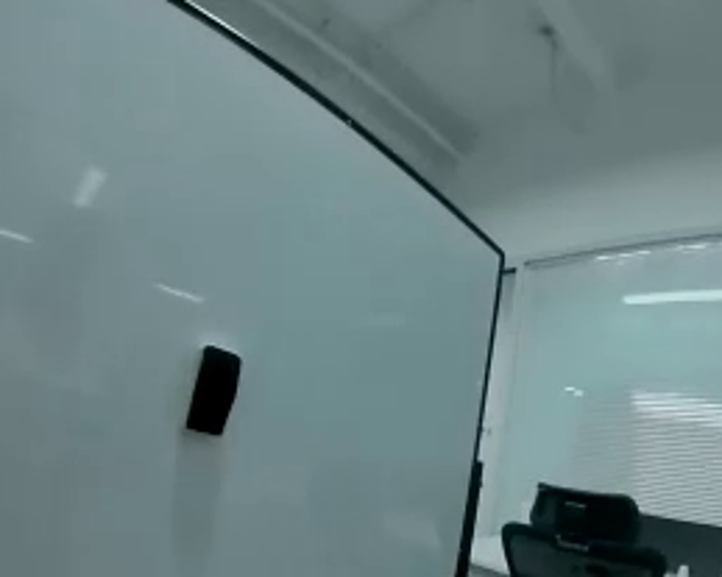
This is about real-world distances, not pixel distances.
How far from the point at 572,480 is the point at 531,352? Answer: 2.5 ft
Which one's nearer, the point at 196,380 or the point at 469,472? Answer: the point at 196,380
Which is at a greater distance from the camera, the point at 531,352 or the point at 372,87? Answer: the point at 372,87
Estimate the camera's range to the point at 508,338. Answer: 7.7 ft
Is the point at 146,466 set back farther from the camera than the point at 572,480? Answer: no
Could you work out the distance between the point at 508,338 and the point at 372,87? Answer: 6.2 ft
